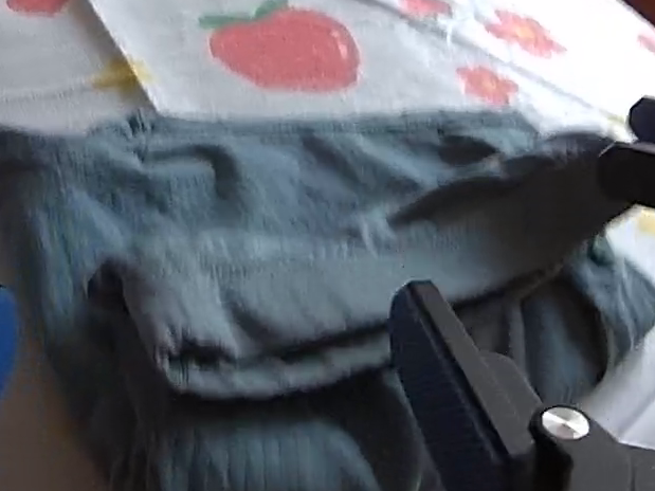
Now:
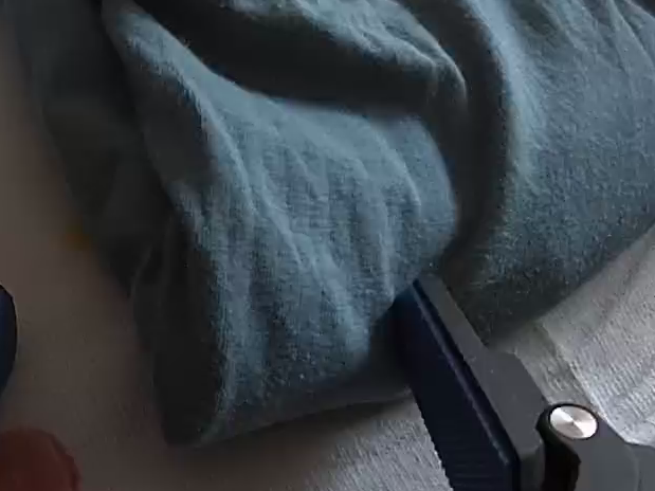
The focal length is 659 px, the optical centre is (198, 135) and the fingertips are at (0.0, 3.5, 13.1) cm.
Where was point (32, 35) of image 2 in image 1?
[32, 271]
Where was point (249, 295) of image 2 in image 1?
out of view
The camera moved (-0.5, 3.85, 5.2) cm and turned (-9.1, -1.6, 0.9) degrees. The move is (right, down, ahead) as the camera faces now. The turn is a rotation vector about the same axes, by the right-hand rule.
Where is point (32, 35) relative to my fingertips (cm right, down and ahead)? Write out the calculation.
Match in image 1: (32, 271)
Lens distortion: too large to triangulate
Estimated depth ≈ 16.0 cm
Right of the camera ≈ -4.2 cm
Down from the camera ≈ -2.5 cm
Offset = (right, down, depth) − fingertips = (-4.2, -2.5, 16.0) − (0.0, 3.5, 13.1) = (-4.2, -6.0, 2.9) cm
Between the fingers? no
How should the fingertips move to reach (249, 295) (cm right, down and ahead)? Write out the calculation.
Match in image 1: out of view, so can't triangulate
Estimated depth ≈ 10.6 cm
Right of the camera = (x − centre x) × depth ÷ focal length = (249 − 198) × 10.6 ÷ 659 = 0.8 cm
Down from the camera = (y − centre y) × depth ÷ focal length = (295 − 135) × 10.6 ÷ 659 = 2.6 cm
Offset = (right, down, depth) − fingertips = (0.8, 2.6, 10.6) − (0.0, 3.5, 13.1) = (0.8, -0.9, -2.5) cm
Between the fingers? maybe
